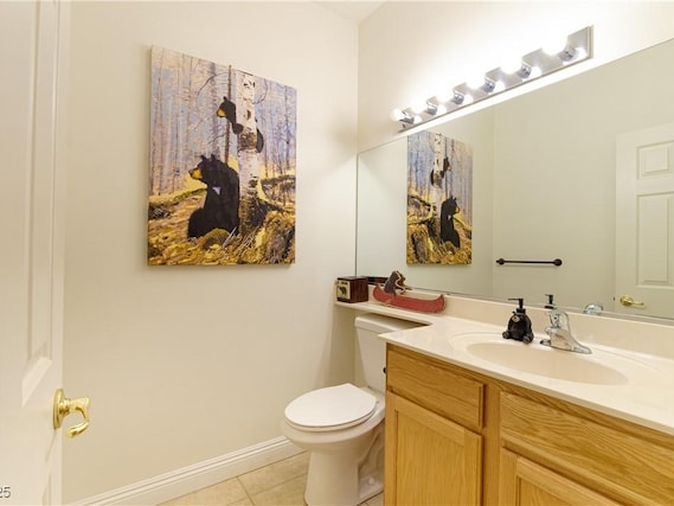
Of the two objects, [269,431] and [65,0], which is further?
[269,431]

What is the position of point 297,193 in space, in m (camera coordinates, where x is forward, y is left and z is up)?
(1.91, 0.24, 0.36)

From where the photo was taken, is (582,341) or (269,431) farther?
(269,431)

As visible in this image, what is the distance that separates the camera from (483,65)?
1527 mm

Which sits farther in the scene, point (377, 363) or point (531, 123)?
point (377, 363)

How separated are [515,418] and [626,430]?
23 cm

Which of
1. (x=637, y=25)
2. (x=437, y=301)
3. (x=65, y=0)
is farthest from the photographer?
(x=437, y=301)

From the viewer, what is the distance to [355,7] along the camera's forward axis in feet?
6.67

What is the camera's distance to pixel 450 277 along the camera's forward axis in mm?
1676

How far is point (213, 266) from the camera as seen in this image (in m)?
1.61

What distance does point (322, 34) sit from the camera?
2015mm

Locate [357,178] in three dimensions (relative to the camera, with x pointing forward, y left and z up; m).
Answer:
(2.19, -0.13, 0.51)

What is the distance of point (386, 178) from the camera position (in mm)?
2045

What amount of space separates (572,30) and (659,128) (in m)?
0.49

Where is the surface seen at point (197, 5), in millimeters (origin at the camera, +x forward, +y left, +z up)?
(1554, 701, 1236)

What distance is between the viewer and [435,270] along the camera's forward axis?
1.77m

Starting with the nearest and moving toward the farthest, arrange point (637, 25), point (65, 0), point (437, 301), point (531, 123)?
point (65, 0) → point (637, 25) → point (531, 123) → point (437, 301)

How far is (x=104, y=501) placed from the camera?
1.33 meters

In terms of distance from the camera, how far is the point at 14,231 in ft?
1.18

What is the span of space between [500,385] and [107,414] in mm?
1562

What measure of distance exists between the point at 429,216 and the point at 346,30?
140cm

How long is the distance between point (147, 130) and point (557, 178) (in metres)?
1.78

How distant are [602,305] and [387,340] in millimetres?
767
